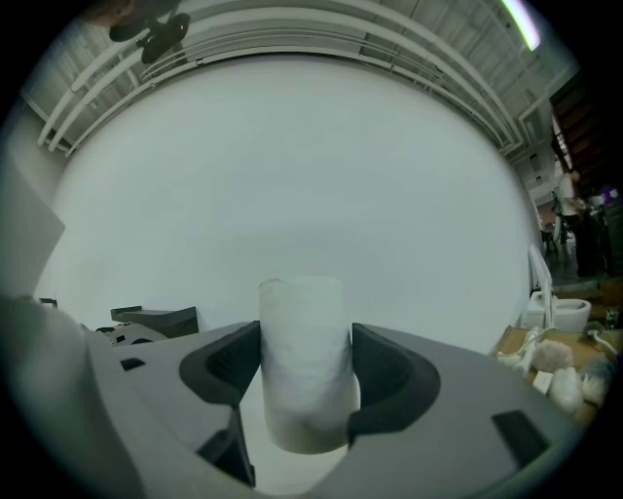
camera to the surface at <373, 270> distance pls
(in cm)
30.6 cm.

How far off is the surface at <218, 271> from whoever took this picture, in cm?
26.4 cm.

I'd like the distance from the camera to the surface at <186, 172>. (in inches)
11.7 in.

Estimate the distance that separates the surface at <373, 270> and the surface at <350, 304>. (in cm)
8.9 cm.

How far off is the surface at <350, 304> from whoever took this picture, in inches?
11.2 in.

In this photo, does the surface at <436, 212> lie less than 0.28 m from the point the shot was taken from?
No.

